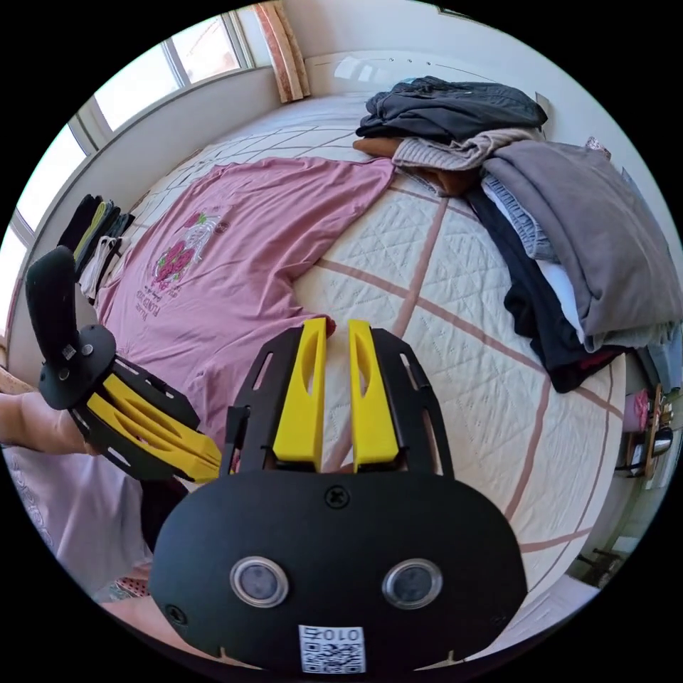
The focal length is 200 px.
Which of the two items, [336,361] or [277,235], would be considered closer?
[336,361]

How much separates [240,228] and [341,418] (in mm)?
323

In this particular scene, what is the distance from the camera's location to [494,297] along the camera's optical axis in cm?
19.7

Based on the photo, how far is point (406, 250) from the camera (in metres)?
0.225

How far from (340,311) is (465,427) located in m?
0.168

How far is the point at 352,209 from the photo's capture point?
0.807 feet

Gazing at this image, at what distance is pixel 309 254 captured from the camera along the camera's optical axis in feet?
0.742

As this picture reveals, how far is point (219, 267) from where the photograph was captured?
0.242 metres

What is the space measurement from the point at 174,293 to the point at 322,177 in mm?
331

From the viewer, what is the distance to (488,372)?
6.73 inches

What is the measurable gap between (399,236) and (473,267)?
0.342ft

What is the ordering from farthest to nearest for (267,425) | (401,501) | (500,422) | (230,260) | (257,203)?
(257,203) → (230,260) → (500,422) → (267,425) → (401,501)

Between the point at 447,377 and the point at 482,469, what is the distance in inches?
3.82

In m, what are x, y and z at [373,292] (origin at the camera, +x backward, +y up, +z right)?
(-0.210, 0.062, 0.034)

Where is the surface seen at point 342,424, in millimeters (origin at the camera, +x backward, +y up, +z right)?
(-169, -66, 0)

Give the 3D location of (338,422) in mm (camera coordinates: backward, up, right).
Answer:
(-170, -65, -3)

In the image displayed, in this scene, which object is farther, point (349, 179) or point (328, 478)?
point (349, 179)

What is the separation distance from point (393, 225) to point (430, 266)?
0.083 metres

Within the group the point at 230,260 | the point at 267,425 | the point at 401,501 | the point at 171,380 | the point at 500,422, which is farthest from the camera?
the point at 230,260

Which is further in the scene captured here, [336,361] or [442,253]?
[442,253]

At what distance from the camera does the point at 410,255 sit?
0.222m

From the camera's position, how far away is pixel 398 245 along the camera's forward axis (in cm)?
22.8

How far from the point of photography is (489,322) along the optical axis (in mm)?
188
